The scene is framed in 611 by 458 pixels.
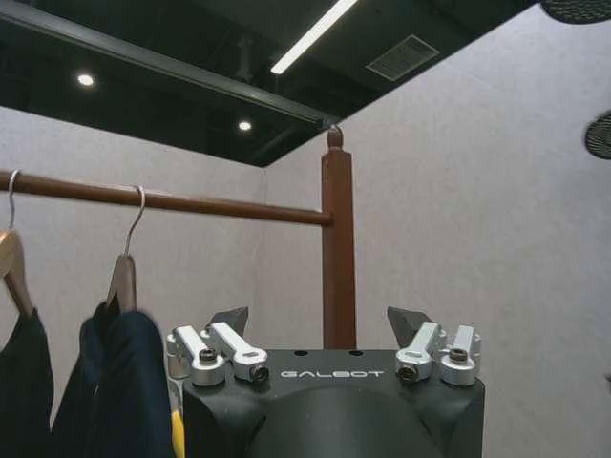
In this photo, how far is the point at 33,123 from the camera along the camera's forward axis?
1104 mm

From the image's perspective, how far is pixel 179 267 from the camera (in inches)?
50.76

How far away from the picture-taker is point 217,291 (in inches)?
53.61
